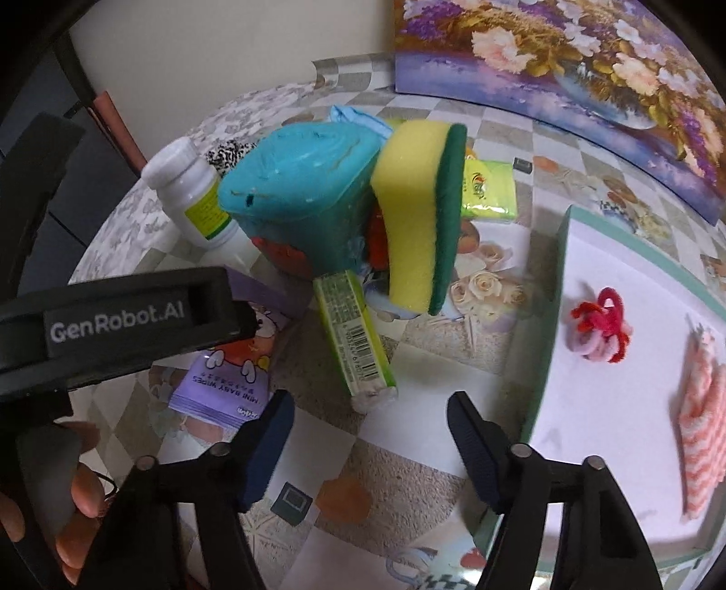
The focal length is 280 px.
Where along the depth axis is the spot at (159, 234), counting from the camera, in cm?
26.4 cm.
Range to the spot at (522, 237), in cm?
Looks like 18.2 cm.
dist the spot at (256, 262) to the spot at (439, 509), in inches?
It's about 8.5 in.
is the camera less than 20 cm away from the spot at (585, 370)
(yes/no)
Yes.
